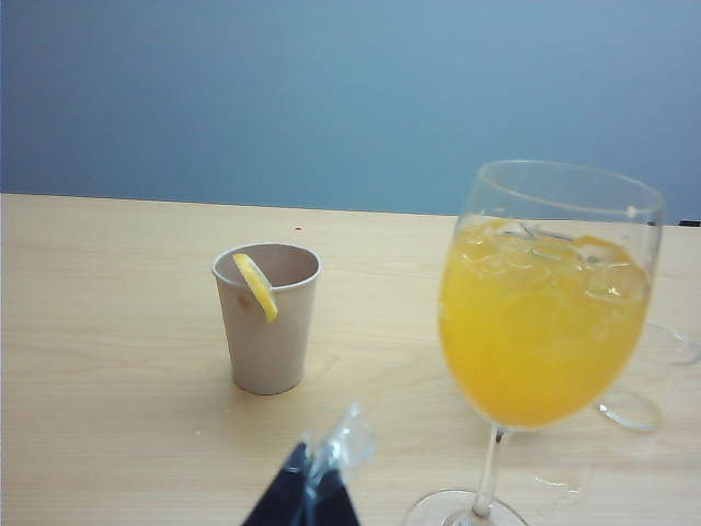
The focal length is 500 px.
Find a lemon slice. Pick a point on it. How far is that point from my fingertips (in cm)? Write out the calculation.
Where the fingertips would meet: at (311, 463), depth ≈ 9.5 cm
Lemon slice: at (256, 279), depth ≈ 28.8 cm
Ahead = object depth − fingertip depth = 28.8 − 9.5 = 19.3 cm
Right of the fingertips ≈ -5.0 cm
Down from the fingertips ≈ -2.9 cm
Distance = √(ahead² + right² + down²) = √(19.3² + (-5.0)² + (-2.9)²) = 20.1 cm
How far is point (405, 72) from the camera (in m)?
0.985
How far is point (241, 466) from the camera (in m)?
0.302
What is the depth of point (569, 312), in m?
0.164
